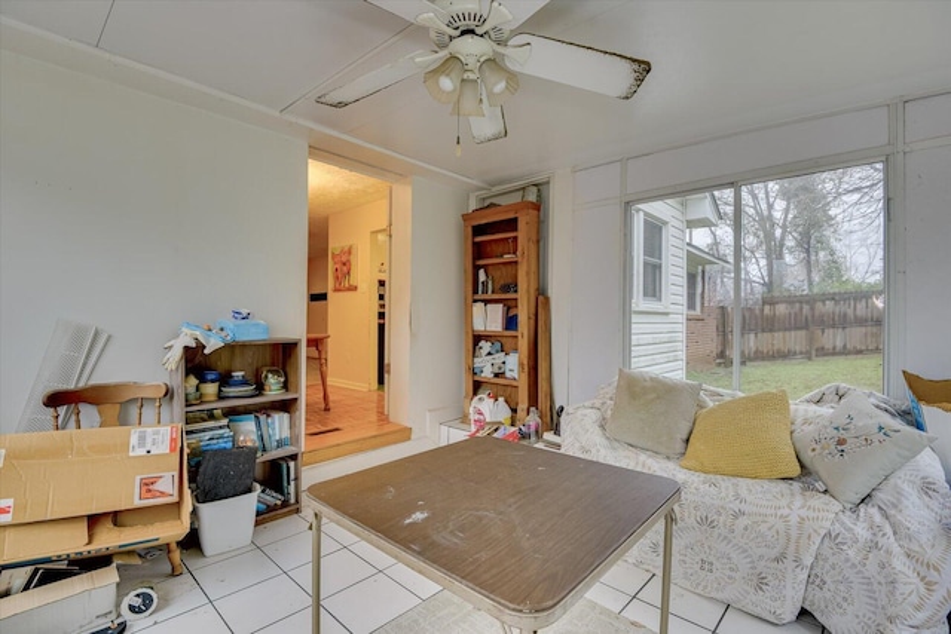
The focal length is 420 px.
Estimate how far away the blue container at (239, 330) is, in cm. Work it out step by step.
Opposite edges: (215, 330), (269, 330)
Actual size ~ 33.2 cm
Apparent size = 269 - 215 = 54 px
Distance = focal length * actual size / apparent size = 420 * 33.2 / 54 = 258.2 cm
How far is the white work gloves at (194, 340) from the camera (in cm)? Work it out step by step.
Opposite edges: (161, 364), (227, 333)
Actual size ~ 40.8 cm
Apparent size = sqrt((227 - 161)**2 + (364 - 333)**2) = 73 px
Distance = focal length * actual size / apparent size = 420 * 40.8 / 73 = 234.7 cm
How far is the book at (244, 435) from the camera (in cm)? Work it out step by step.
Opposite edges: (228, 417), (259, 452)
Actual size ~ 29.1 cm
Apparent size = sqrt((259 - 228)**2 + (452 - 417)**2) = 47 px
Distance = focal length * actual size / apparent size = 420 * 29.1 / 47 = 260.0 cm
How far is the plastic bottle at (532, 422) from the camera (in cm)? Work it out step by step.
Opposite edges: (532, 406), (532, 444)
Actual size ~ 31.9 cm
Apparent size = 444 - 406 = 38 px
Distance = focal length * actual size / apparent size = 420 * 31.9 / 38 = 352.6 cm
